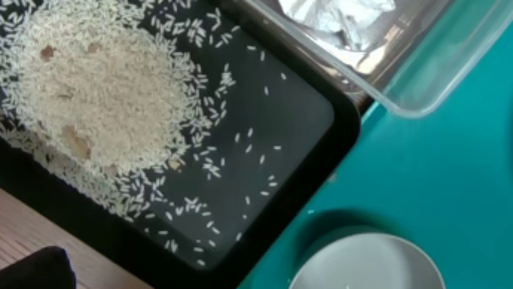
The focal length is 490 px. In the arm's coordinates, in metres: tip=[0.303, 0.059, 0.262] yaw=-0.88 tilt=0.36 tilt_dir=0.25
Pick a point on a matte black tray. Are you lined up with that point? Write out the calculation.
Matte black tray: at (277, 112)
Going straight down, the gripper lands at: (247, 103)
Offset right in the image: about 0.022 m
Offset up in the image: about -0.008 m
Image right, in the arm's axes = (cos(yaw), sin(yaw)) = (cos(-0.88), sin(-0.88)) = (0.637, -0.771)
Image up, in the arm's axes = (-sin(yaw), cos(yaw)) = (0.771, 0.637)
Move = offset right * image right + offset up * image up = 0.022 * (0.637, -0.771) + (-0.008) * (0.771, 0.637) = (0.008, -0.022) m
Goal = tip + move = (0.303, 0.059) + (0.008, -0.022) = (0.311, 0.037) m
Length of the move = sqrt(0.008^2 + (-0.022)^2) = 0.023 m
Lined up (within 0.02 m)? 0.023 >= 0.02, so no
